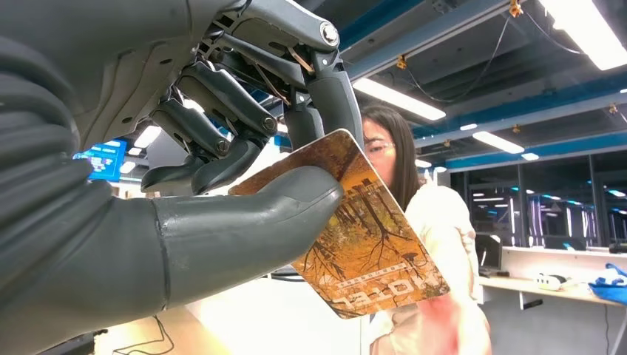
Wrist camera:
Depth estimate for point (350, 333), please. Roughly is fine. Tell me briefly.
Measured from the camera, point (350, 333) is 444 millimeters away.
